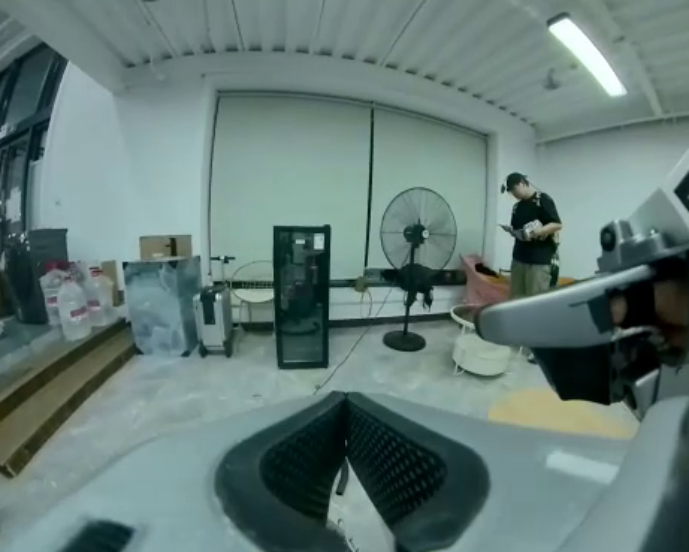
Who's closer to the camera, the black cabinet located at (x=301, y=295) or the fan located at (x=420, y=228)?
I'd say the black cabinet.
If you stretched a string from the black cabinet located at (x=301, y=295) straight to the fan located at (x=420, y=228), how long would it be?
Straight line: 1.19 metres.
I'd like the distance from the camera to point (x=204, y=162).
Roughly 1.96 metres.
Estimate, in the real 3D scene, the distance from point (x=426, y=130) to point (x=380, y=278).
Best guess: 2.00 metres.
Quick one: depth of point (x=380, y=278)?
2.75 metres.
How far away does point (x=311, y=229) sit from the point where this was shot?
I'd estimate 1.49 metres.
Guess how far point (x=280, y=105) is from the lens.
The depth is 2.16 metres.
Compared with point (x=426, y=130), is point (x=187, y=359) closer to the camera? Reply YES or NO.
YES
